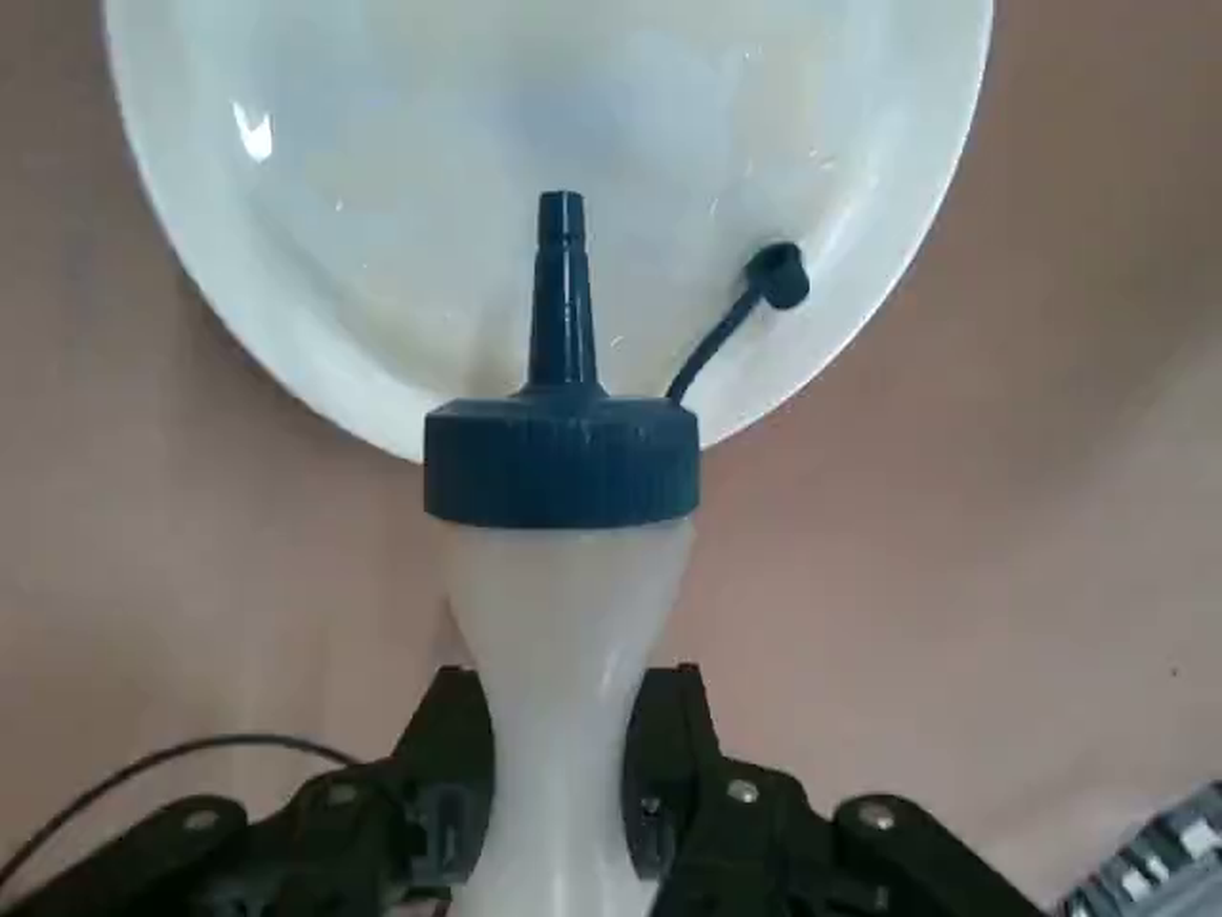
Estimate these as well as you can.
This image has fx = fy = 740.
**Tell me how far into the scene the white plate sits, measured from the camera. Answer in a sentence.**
The picture puts the white plate at a depth of 6.4 inches.

